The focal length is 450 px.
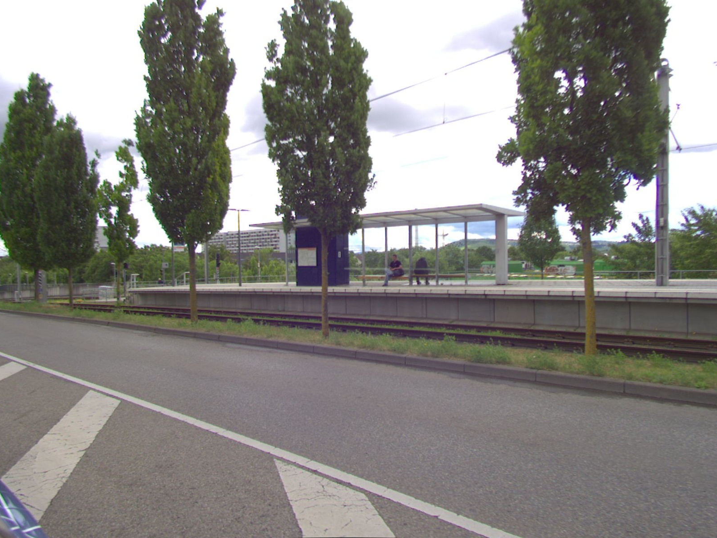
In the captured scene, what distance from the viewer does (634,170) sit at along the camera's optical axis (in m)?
6.64

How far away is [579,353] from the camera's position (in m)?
9.64

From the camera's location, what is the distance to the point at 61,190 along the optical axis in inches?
774

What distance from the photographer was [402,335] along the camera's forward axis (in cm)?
1248

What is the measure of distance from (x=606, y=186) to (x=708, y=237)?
67.3 feet

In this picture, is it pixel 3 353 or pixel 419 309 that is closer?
pixel 3 353

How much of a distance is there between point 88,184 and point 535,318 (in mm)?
19951

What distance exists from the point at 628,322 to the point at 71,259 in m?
21.7

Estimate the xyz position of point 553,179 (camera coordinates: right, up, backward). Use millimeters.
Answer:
(2778, 1240, -6432)

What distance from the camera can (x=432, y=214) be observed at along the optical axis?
50.4 ft

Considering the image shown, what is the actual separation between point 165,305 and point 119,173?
11.0 meters

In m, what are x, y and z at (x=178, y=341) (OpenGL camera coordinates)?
(-4.30, -1.68, -10.61)

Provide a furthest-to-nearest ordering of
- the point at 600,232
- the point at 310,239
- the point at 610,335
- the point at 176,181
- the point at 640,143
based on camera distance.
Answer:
the point at 310,239 > the point at 176,181 > the point at 610,335 > the point at 600,232 > the point at 640,143

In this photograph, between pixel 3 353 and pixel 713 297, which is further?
pixel 713 297

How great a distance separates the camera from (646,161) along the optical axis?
6.32 m

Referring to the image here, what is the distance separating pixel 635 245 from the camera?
83.8 feet

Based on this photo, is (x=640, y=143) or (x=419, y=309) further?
(x=419, y=309)

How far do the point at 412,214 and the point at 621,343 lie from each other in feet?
24.0

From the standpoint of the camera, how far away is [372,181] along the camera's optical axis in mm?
10566

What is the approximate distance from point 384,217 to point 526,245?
13938 mm

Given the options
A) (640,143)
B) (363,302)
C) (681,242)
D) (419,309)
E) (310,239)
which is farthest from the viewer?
(681,242)

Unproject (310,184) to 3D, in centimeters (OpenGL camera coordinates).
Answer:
(-104, 176, -954)

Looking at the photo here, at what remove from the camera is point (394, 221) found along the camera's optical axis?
60.4 ft
